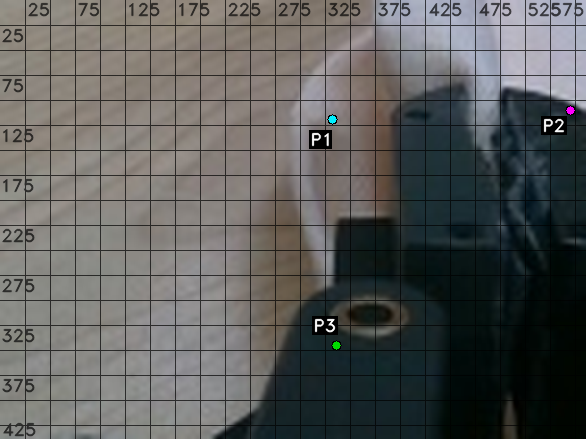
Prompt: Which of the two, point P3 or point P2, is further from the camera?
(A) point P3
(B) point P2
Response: B

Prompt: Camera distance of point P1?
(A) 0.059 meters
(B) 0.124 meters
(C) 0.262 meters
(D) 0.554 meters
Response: B

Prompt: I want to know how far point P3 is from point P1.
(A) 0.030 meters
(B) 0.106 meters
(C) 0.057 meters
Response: C

